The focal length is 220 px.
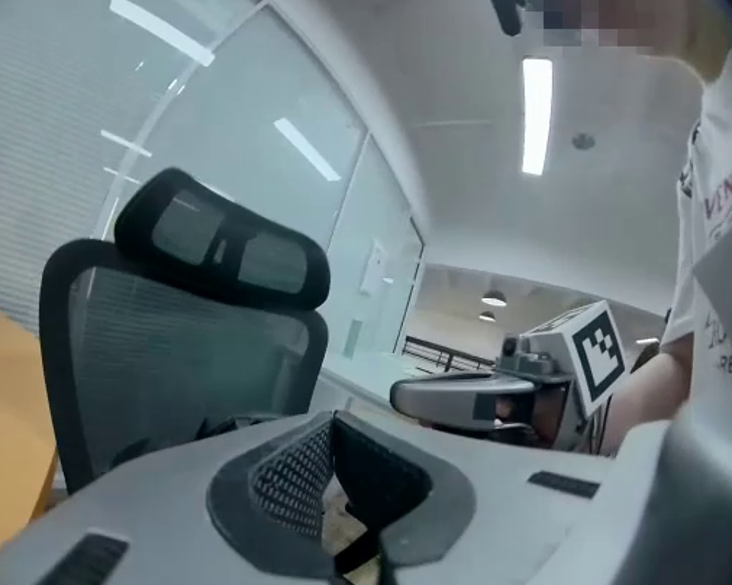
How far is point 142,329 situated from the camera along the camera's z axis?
21.6cm

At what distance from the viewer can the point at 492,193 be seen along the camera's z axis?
286.7 cm

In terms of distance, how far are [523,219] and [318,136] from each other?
2.941 metres

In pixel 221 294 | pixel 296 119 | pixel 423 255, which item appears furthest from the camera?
pixel 423 255

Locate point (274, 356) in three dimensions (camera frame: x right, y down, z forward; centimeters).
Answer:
(-18.8, 13.4, 41.6)

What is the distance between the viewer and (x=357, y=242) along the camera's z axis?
5.332 ft

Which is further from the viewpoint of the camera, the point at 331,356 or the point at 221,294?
the point at 331,356

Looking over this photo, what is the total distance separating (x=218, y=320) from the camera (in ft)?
1.058

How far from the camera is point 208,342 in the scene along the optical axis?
306 millimetres

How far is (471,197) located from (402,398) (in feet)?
11.821

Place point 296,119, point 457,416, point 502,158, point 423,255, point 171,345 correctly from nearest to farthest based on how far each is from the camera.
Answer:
point 457,416 < point 171,345 < point 296,119 < point 502,158 < point 423,255

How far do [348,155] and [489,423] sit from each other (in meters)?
1.597

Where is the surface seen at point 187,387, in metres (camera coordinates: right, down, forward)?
(-0.293, 0.157, 0.272)

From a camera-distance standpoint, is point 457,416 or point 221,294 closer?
point 457,416

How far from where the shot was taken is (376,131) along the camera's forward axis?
5.032ft

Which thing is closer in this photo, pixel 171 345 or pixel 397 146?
pixel 171 345

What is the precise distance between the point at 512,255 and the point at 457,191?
118.0cm

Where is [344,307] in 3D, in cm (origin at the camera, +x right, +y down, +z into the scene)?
(-16.3, 11.5, 164.8)

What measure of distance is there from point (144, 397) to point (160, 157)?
0.771 meters

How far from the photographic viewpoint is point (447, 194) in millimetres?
3087

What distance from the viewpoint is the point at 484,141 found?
208.6 centimetres

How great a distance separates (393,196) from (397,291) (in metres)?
1.093

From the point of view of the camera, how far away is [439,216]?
10.577ft
